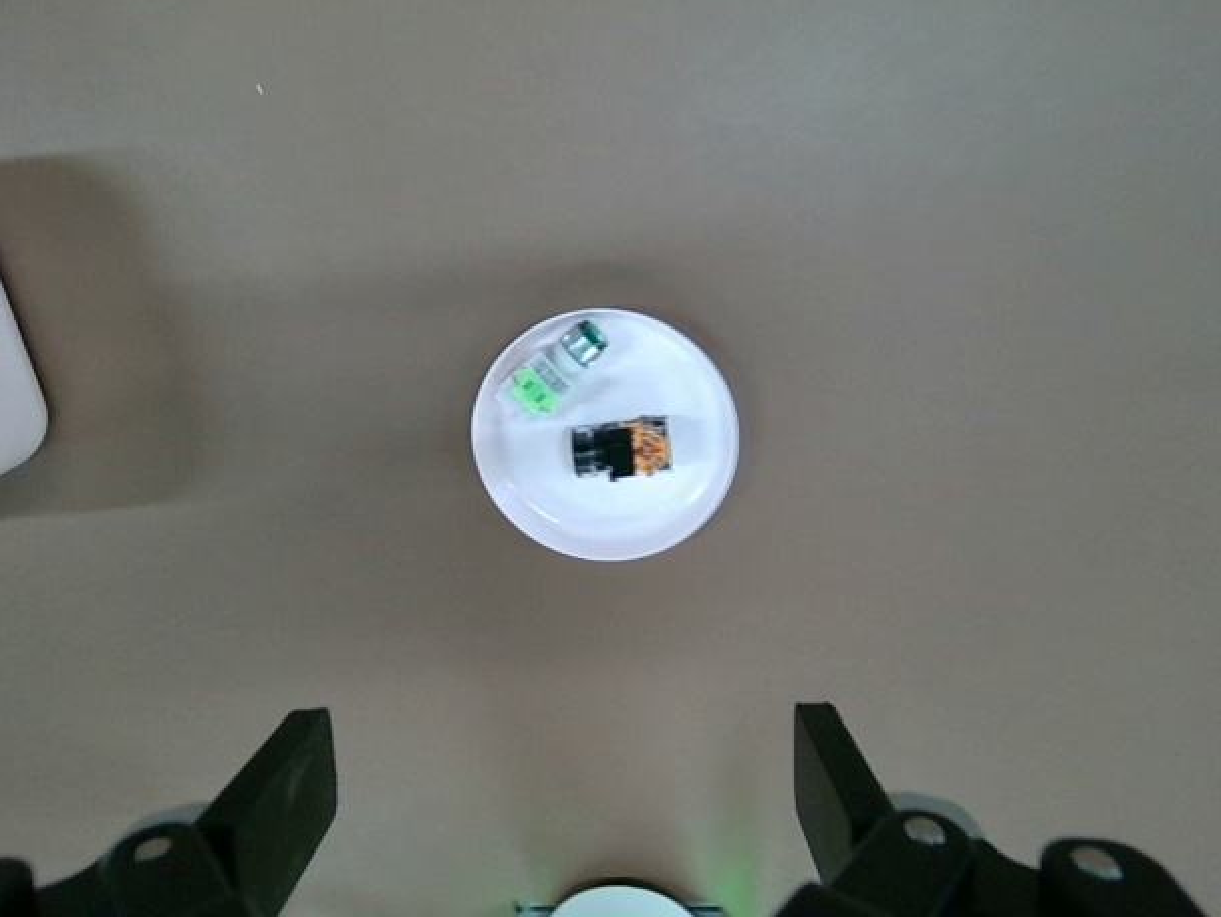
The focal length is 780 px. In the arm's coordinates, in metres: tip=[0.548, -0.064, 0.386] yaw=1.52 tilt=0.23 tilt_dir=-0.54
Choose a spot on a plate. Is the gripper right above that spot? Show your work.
Plate: at (653, 373)
Going straight down, the gripper lands at: (654, 347)
Offset right in the image ~ 0.000 m
Offset up in the image ~ -0.020 m
Image right, in the arm's axes = (cos(yaw), sin(yaw)) = (cos(1.52), sin(1.52)) = (0.051, 0.999)
Image up, in the arm's axes = (-sin(yaw), cos(yaw)) = (-0.999, 0.051)
Move = offset right * image right + offset up * image up = 0.000 * (0.051, 0.999) + (-0.020) * (-0.999, 0.051) = (0.020, -0.001) m
Goal = tip + move = (0.548, -0.064) + (0.020, -0.001) = (0.568, -0.065) m
Length of the move = sqrt(0.020**2 + (-0.001)**2) = 0.02002 m
Lined up (within 0.02 m)? 0.02002 >= 0.02, so no
